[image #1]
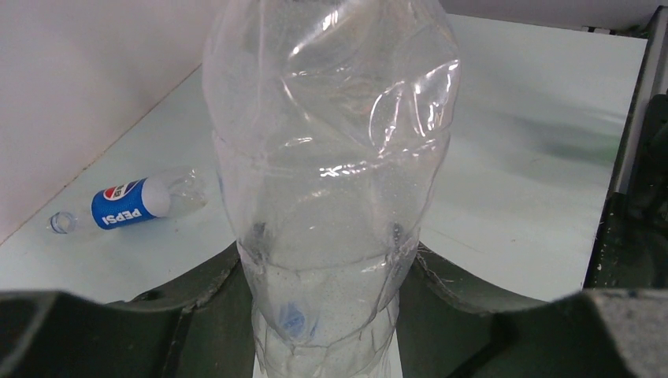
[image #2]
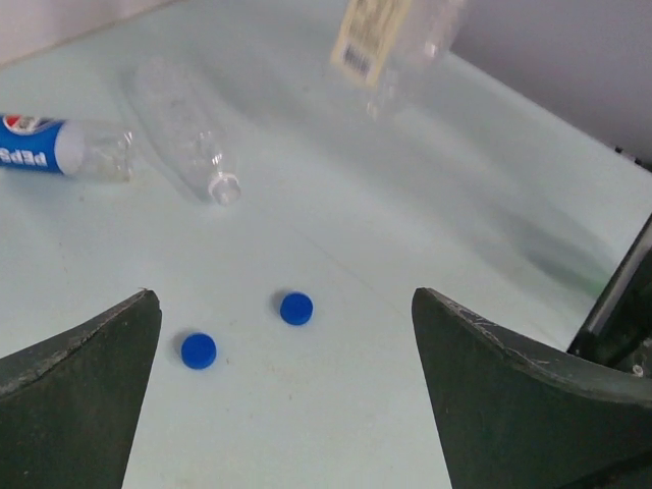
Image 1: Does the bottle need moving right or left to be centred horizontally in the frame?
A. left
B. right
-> B. right
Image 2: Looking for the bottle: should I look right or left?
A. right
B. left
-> B. left
